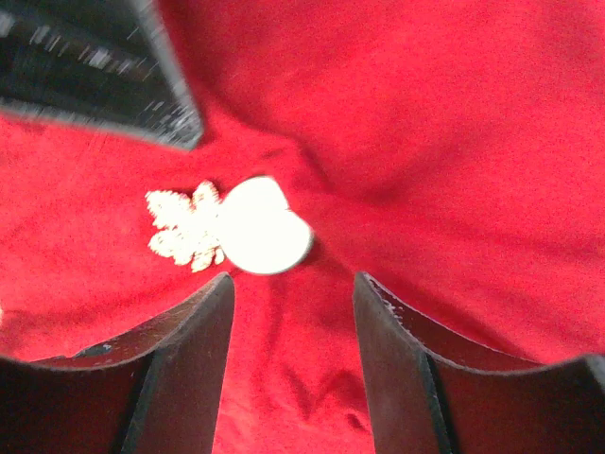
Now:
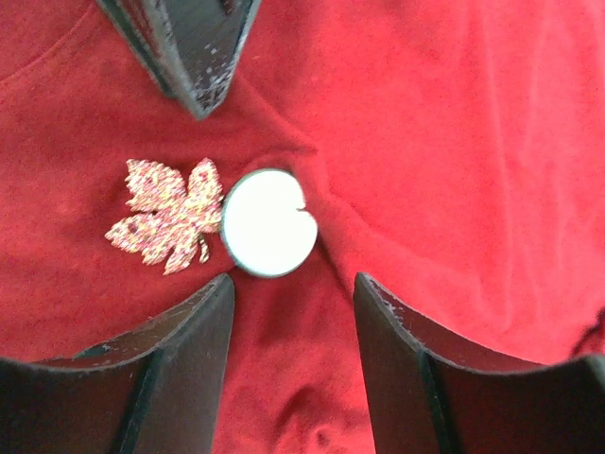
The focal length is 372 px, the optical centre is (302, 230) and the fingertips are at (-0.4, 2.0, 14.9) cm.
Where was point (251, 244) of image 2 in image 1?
[247, 247]
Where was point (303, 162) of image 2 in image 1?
[286, 163]
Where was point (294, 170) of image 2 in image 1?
[278, 173]
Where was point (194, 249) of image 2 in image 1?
[211, 252]
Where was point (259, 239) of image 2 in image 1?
[251, 241]
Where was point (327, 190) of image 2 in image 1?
[313, 185]
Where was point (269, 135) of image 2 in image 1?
[251, 146]
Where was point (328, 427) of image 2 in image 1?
[356, 413]
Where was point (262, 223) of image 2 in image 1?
[251, 227]
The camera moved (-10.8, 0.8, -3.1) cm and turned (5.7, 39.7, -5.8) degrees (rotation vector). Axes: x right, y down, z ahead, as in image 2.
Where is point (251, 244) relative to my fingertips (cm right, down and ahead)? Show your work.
Same point in image 1: (247, 247)
Lens distortion: small
Without the rotation = (247, 247) rotated by (-5.7, -39.7, 5.8) degrees = (-121, 277)
Shift in x = -121 - 251 = -372 px
Pixels from centre = -121 - 302 = -423 px
Depth = (focal length * move right - pixels from centre * move ahead) / shift = (372 * (-10.8) - (-423) * (-3.1)) / (-372) = (-4017.6 - 1311.3) / (-372) = -5328.9 / (-372) = 14.3 cm
Right of the camera = (x - centre x) * depth / focal length = (251 - 302) * 14.3 / 372 = -2.0 cm
Down from the camera = (y - centre y) * depth / focal length = (244 - 230) * 14.3 / 372 = 0.5 cm
Offset = (right, down, depth) - fingertips = (-2.0, 0.5, 14.3) - (-0.4, 2.0, 14.9) = (-1.6, -1.5, -0.6) cm
Between the fingers? maybe
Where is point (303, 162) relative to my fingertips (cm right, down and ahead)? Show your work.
Same point in image 1: (286, 163)
Lens distortion: small
Without the rotation = (286, 163) rotated by (-5.7, -39.7, 5.8) degrees = (-23, 168)
Shift in x = -23 - 303 = -326 px
Pixels from centre = -23 - 302 = -325 px
Depth = (focal length * move right - pixels from centre * move ahead) / shift = (372 * (-10.8) - (-325) * (-3.1)) / (-326) = (-4017.6 - 1007.5) / (-326) = -5025.1 / (-326) = 15.4 cm
Right of the camera = (x - centre x) * depth / focal length = (303 - 302) * 15.4 / 372 = 0.0 cm
Down from the camera = (y - centre y) * depth / focal length = (162 - 230) * 15.4 / 372 = -2.8 cm
Offset = (right, down, depth) - fingertips = (0.0, -2.8, 15.4) - (-0.4, 2.0, 14.9) = (0.4, -4.8, 0.5) cm
Between the fingers? no
